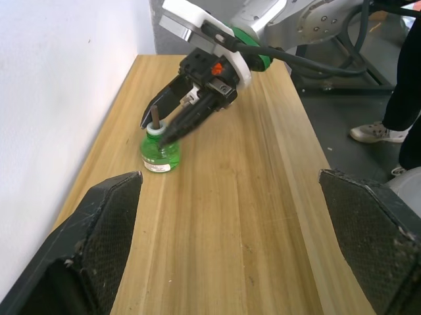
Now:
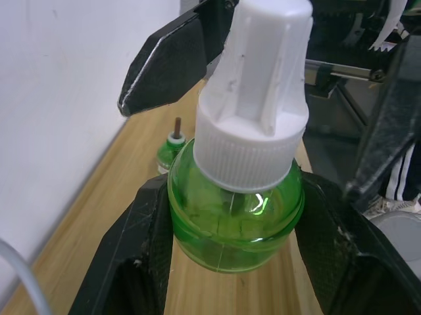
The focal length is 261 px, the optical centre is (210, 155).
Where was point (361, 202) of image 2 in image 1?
moved
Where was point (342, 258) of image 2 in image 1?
on the gripper
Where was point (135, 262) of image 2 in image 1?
on the gripper
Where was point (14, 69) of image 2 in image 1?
out of view
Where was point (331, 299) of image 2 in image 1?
on the gripper
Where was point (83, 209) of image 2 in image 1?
hidden
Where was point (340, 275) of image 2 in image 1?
on the gripper
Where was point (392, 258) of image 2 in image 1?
on the gripper
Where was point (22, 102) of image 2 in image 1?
out of view
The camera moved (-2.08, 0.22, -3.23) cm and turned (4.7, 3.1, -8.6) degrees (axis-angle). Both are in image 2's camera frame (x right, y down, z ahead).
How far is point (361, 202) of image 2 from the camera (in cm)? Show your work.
Same point in image 1: it moved, so can't triangulate
Estimated depth ≈ 6.7 cm
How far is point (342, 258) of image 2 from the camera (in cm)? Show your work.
Same point in image 1: it moves with the camera, so can't triangulate
Estimated depth ≈ 6.1 cm
